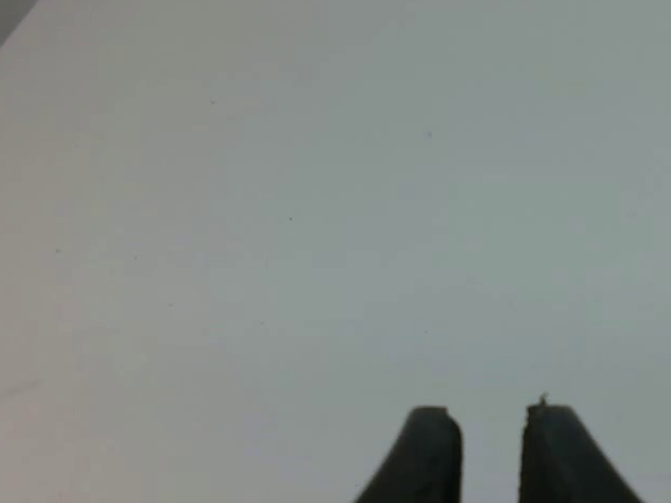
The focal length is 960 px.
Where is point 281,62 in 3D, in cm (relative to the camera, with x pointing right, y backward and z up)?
(-2.5, -45.4, 8.8)

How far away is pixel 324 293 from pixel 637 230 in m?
0.111

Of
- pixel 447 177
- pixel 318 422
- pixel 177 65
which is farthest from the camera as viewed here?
pixel 177 65

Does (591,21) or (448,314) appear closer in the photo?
(448,314)

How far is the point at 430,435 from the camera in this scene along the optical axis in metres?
0.106

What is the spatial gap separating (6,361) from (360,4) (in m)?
0.248

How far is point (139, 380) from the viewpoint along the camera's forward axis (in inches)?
12.56

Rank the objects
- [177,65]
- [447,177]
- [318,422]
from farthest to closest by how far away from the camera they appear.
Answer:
1. [177,65]
2. [447,177]
3. [318,422]

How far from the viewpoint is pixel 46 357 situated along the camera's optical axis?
0.335 meters

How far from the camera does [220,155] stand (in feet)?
1.332

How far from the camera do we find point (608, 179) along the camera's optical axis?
35.0 centimetres

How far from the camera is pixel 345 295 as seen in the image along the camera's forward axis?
1.085 ft

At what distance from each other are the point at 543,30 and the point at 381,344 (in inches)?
7.86

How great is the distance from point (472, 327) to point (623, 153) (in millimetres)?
105

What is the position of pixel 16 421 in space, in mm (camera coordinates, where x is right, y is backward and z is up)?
(-97, -316, -52)

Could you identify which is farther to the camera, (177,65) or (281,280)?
(177,65)

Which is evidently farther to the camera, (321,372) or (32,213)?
(32,213)

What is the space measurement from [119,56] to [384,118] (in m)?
0.150

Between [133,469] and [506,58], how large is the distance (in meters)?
0.241

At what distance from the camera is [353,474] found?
0.276 m

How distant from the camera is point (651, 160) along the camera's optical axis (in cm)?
35.4

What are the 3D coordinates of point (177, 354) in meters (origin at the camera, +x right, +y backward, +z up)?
(-0.050, -0.325, -0.033)

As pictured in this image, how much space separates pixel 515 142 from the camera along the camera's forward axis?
37.8 centimetres
